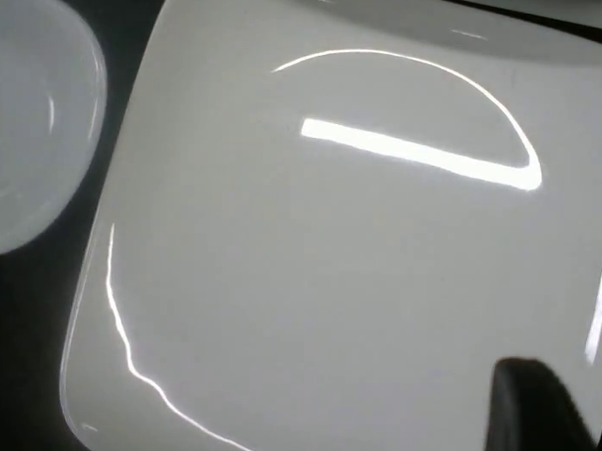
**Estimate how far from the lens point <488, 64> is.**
0.356m

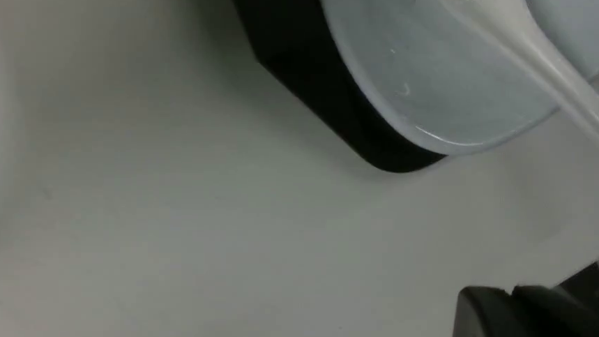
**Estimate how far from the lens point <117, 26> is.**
0.221m

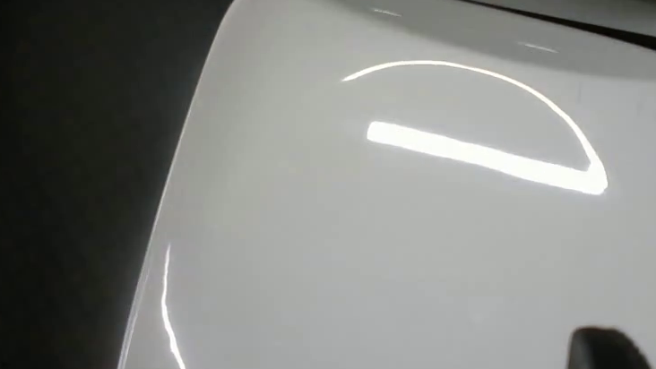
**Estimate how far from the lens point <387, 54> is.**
0.369m

